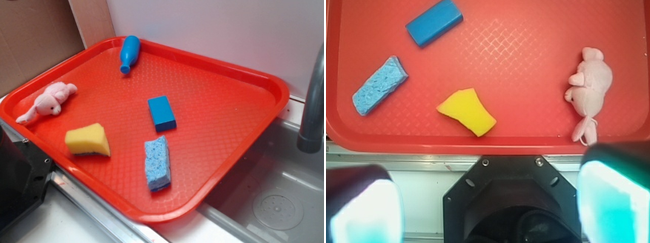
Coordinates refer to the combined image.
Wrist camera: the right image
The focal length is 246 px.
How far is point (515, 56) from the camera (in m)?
0.29
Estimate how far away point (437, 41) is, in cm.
28.8
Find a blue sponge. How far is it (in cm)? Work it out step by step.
Position in the image: (379, 85)
Edge pixels: (355, 109), (400, 65)
Apparent size = √((400 − 355)² + (109 − 65)²) = 63 px
Real size ≈ 7.1 cm
Depth = focal length × real size / apparent size = 246 × 7.1 / 63 = 27.7 cm
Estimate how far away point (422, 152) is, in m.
0.27
